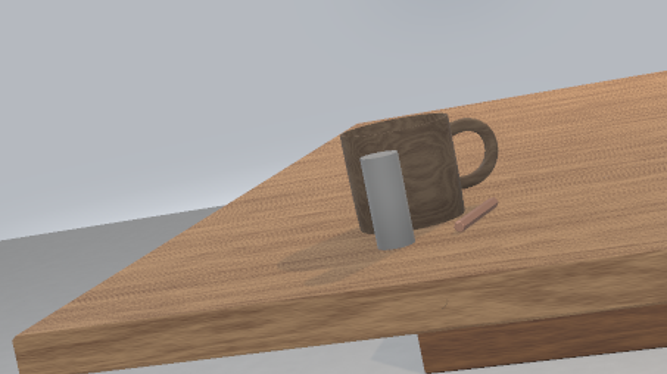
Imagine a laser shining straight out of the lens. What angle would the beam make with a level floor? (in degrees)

about 9°

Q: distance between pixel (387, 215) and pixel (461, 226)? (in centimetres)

about 5.2 cm

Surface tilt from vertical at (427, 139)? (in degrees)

about 0°

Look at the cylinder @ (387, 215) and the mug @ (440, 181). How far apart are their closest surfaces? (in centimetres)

about 2.4 cm

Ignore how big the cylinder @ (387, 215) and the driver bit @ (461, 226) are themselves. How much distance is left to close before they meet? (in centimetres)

about 2.7 cm

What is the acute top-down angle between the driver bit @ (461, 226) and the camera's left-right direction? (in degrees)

about 63°

